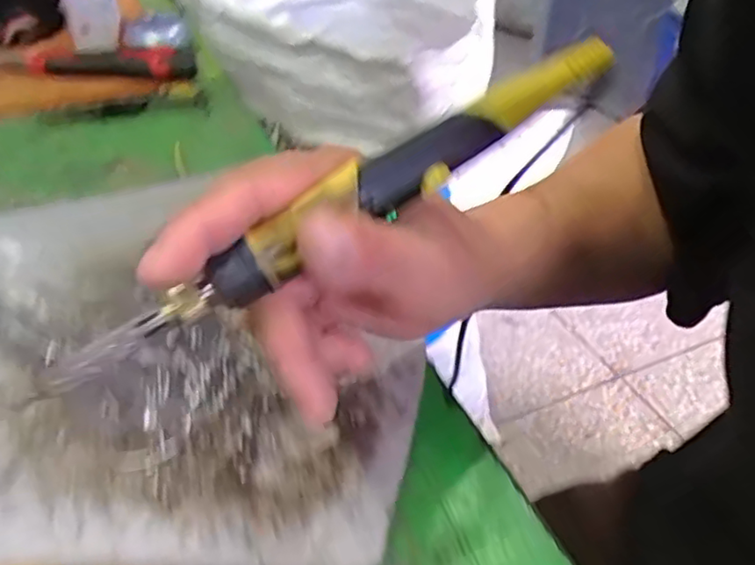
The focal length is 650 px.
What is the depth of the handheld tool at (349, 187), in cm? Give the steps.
Edge pixels: (45, 392), (603, 42)
Actual size parallel to the image plane ≈ 19.6 cm
Apparent size = √((603 − 45)² + (392 − 42)²) = 659 px
Distance from the camera = focal length × actual size / apparent size = 650 × 19.6 / 659 = 19.3 cm
